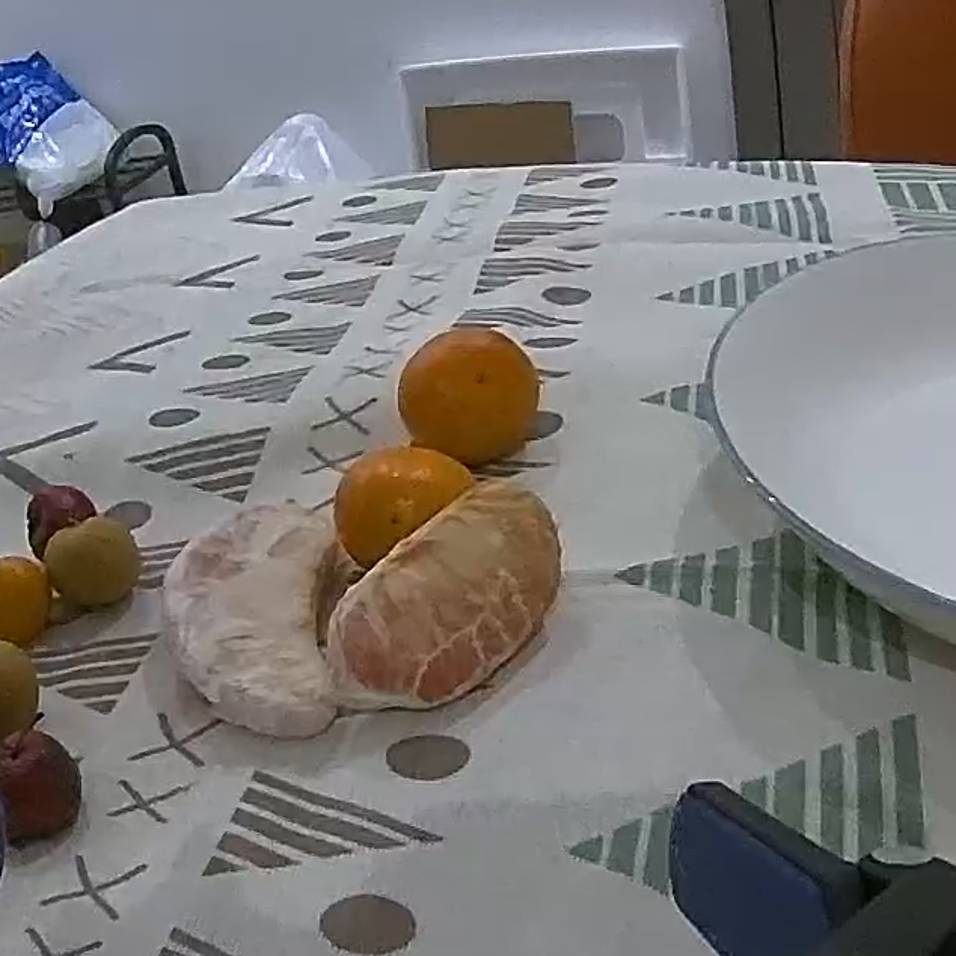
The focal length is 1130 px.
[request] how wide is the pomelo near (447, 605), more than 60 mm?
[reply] No.
